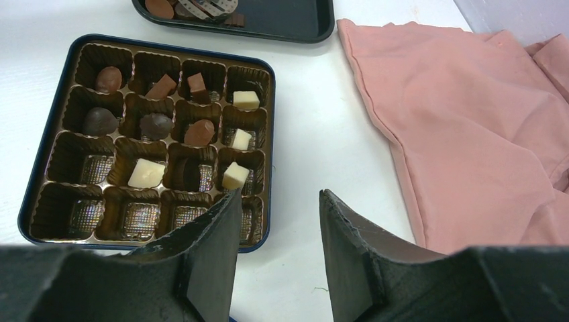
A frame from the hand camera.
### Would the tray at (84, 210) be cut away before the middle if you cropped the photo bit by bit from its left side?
Yes.

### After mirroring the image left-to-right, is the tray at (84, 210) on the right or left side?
Right.

